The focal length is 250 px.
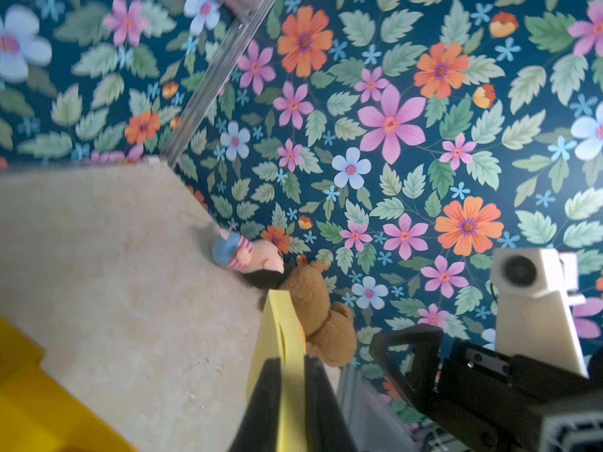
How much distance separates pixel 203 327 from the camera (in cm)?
46.6

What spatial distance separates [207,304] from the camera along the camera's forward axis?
50.3 cm

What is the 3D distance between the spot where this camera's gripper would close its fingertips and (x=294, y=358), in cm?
0.4

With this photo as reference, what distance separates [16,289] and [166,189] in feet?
1.11

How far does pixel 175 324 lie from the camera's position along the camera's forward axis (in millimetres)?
432

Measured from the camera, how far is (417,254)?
0.60 m

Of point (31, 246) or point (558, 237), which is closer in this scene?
point (31, 246)

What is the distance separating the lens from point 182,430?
1.150ft

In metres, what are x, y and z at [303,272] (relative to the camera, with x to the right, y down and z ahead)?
(0.004, 0.107, 0.613)

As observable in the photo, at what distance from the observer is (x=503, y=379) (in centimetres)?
17.4

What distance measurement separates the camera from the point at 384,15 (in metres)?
0.48

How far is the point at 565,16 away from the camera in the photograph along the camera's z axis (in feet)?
1.38

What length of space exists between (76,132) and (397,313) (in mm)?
792

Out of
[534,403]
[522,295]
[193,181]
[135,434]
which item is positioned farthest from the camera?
[193,181]

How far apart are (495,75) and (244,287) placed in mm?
642

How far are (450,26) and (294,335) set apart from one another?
1.930ft

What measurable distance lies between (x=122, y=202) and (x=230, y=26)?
41.6cm

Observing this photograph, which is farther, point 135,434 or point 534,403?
point 135,434

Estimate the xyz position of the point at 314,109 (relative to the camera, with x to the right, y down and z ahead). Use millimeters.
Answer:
(28, -246, 572)

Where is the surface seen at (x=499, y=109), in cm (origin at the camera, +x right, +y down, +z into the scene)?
(36.6, -20.3, 47.5)

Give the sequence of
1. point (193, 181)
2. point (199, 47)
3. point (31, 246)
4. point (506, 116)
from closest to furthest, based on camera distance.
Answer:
1. point (31, 246)
2. point (506, 116)
3. point (199, 47)
4. point (193, 181)

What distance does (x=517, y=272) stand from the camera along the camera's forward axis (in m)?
0.18

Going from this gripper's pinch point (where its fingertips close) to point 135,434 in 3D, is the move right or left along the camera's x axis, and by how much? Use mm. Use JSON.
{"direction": "left", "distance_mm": 207}

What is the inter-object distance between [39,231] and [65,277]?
8.1cm

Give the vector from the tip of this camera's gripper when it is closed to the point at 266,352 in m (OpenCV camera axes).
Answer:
(-0.014, 0.001, 0.015)

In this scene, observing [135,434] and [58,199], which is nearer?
[135,434]

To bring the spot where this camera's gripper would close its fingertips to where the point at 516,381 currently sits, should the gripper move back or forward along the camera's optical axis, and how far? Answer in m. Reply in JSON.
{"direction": "forward", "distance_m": 0.071}
